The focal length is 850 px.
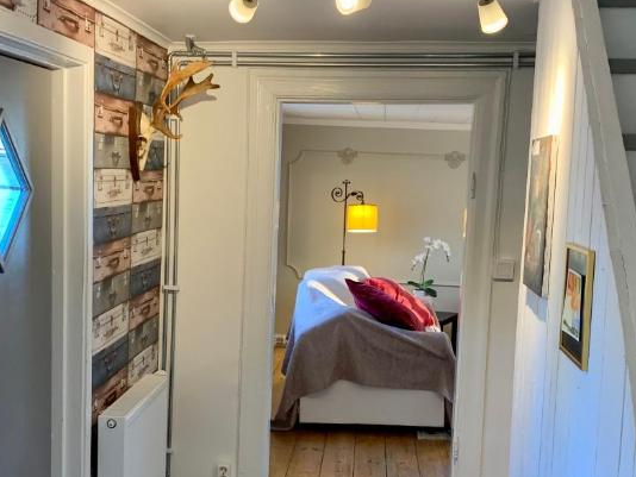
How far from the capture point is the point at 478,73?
3805mm

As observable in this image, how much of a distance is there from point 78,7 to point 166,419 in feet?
6.07

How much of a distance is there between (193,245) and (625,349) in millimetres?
2695

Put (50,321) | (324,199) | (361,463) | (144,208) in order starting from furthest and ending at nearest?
(324,199), (361,463), (144,208), (50,321)

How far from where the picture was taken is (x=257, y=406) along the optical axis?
3986mm

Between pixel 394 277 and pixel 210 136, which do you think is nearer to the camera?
pixel 210 136

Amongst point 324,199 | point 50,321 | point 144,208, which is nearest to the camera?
point 50,321

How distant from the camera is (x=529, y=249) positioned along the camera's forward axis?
2847mm

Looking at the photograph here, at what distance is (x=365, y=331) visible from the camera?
4995 millimetres

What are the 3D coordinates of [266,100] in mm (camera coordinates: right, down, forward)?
(-237, -625, 3922)

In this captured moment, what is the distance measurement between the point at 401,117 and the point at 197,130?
3.90 m

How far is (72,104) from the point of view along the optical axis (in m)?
2.82

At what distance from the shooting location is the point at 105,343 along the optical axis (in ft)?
10.3

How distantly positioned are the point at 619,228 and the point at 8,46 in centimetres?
168

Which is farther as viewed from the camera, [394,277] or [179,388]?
[394,277]

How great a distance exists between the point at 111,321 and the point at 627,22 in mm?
2054

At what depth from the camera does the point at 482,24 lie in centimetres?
248

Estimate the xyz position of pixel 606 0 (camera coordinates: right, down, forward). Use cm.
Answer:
(83, -69, 251)

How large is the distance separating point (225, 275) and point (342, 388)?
1.42 metres

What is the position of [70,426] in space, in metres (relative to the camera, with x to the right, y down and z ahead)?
(-0.85, 0.65, 2.88)

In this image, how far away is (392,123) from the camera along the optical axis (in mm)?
8056

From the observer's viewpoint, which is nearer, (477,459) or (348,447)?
(477,459)

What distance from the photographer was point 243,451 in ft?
13.1
